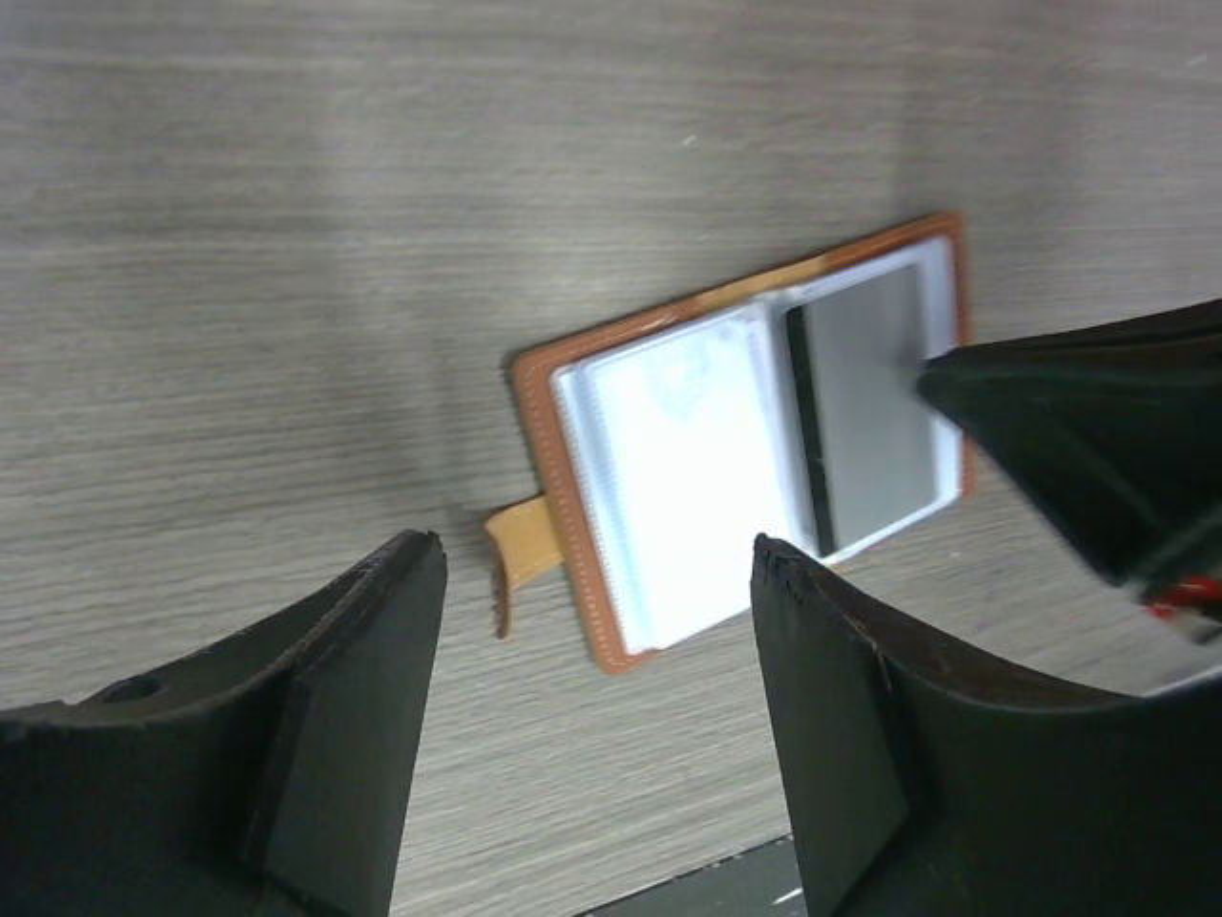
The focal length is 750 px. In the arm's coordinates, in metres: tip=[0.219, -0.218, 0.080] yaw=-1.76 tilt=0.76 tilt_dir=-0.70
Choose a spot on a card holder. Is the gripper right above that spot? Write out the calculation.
Card holder: pixel (545, 533)
Where the gripper would land: (500, 482)
Error right in the picture: about 0.012 m
Error up in the picture: about -0.016 m
Picture right, in the arm's axes = (cos(yaw), sin(yaw)) = (cos(-1.76), sin(-1.76)) = (-0.188, -0.982)
Picture up, in the arm's axes = (-sin(yaw), cos(yaw)) = (0.982, -0.188)
Move = error right * picture right + error up * picture up = 0.012 * (-0.188, -0.982) + (-0.016) * (0.982, -0.188) = (-0.018, -0.009) m
Target = tip + move = (0.219, -0.218) + (-0.018, -0.009) = (0.201, -0.227) m
Length of the move = sqrt((-0.018)^2 + (-0.009)^2) = 0.02012 m
Lined up (within 0.02 m)? 0.02012 >= 0.02, so no
